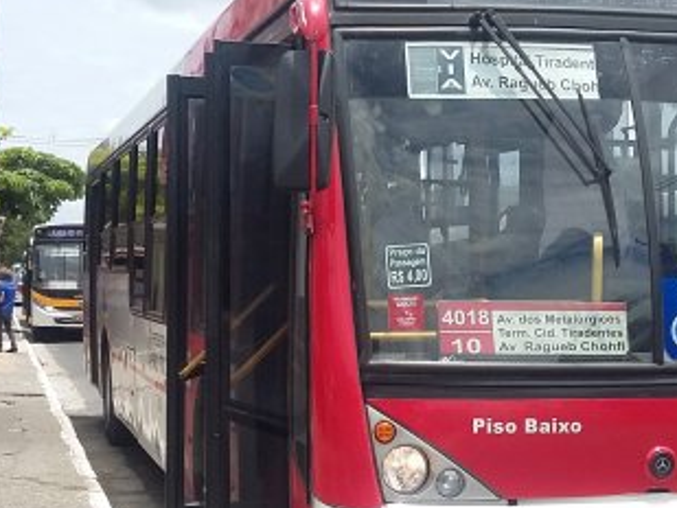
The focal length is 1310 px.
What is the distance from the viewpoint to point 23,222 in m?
49.3

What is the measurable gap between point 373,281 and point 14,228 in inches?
1885

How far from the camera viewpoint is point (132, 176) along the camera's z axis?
10.4m

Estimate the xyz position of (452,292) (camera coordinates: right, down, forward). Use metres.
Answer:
(0.41, 0.14, 4.72)

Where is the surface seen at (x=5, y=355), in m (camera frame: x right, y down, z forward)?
(-6.58, 2.03, 26.81)

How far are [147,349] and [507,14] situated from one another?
511 cm

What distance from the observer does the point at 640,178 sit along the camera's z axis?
4.80 metres

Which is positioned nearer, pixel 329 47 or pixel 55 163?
pixel 329 47

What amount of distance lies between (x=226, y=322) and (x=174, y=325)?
820mm

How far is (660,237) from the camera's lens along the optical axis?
4.78 meters

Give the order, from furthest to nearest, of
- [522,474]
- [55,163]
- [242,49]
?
[55,163]
[242,49]
[522,474]

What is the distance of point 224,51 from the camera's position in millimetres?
5447

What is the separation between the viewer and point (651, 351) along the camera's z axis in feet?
15.6

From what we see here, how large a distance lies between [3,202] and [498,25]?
138ft

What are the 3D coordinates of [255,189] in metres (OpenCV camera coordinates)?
(-0.35, -0.27, 5.61)

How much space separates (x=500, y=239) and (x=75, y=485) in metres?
6.54

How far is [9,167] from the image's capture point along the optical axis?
156 ft

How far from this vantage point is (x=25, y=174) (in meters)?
46.9

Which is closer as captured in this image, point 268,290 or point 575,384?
point 575,384

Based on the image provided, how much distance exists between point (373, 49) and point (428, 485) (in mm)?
1622

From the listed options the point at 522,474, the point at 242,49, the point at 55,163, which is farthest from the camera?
the point at 55,163

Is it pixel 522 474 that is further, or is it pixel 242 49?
pixel 242 49

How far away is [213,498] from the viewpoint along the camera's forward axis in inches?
216
